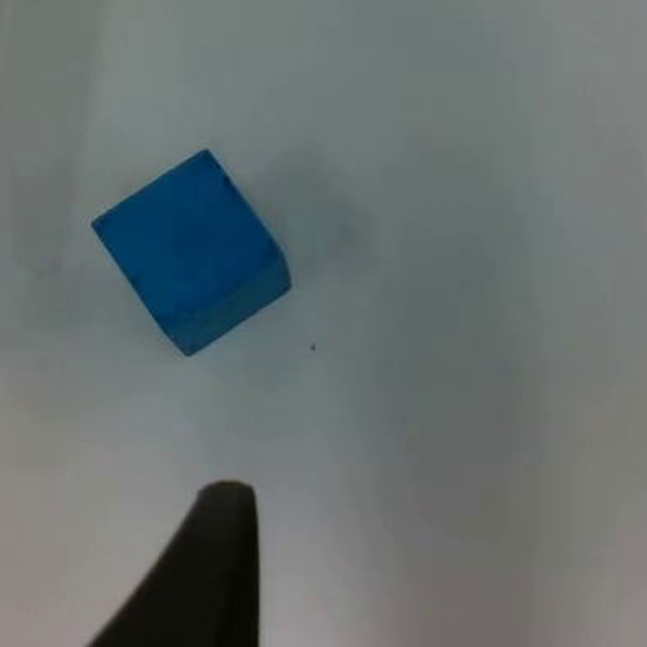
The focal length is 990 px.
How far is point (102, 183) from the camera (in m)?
0.402
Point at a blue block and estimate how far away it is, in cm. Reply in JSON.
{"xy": [201, 262], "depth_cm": 33.8}
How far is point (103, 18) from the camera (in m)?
0.421
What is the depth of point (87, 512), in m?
0.368
